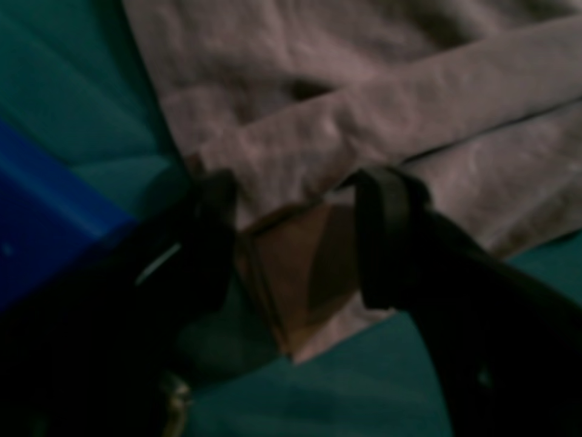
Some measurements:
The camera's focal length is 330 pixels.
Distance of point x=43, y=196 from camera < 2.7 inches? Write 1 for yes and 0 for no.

0

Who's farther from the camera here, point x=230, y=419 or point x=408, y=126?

Point x=230, y=419

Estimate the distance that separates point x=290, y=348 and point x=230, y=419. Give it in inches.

1.7 inches

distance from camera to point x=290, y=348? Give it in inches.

5.6 inches

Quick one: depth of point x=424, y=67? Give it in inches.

4.9 inches

